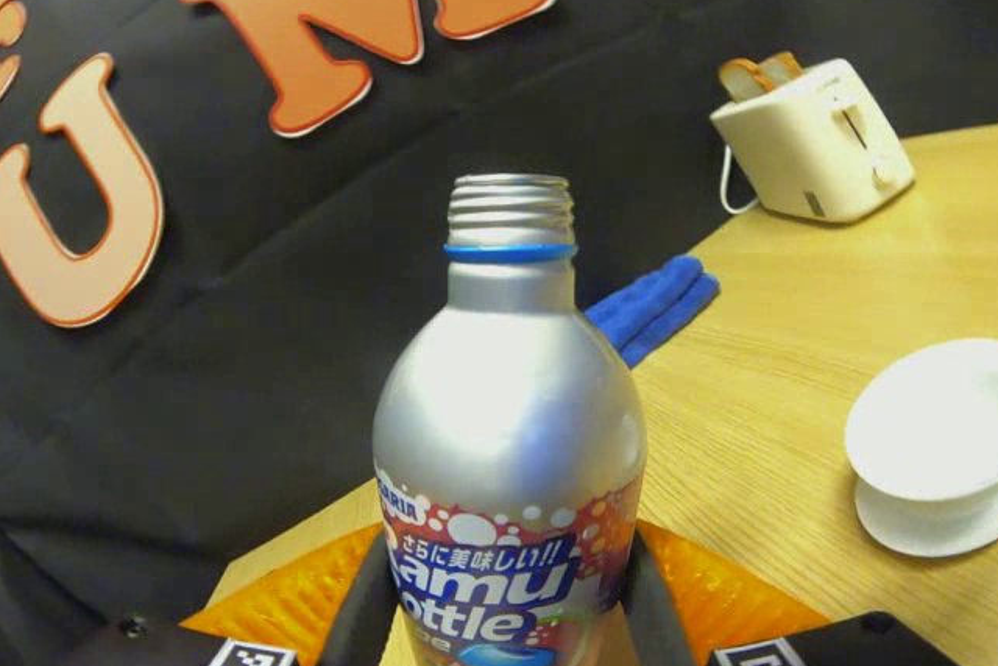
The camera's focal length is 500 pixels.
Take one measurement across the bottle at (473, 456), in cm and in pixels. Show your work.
Actual span ≈ 5.6 cm
Edges: (375, 471), (644, 431)
Apparent span = sqrt((644 - 375)^2 + (471 - 431)^2) = 272 px
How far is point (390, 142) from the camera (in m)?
0.482
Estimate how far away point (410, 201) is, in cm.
50.4
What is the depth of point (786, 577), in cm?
15.5
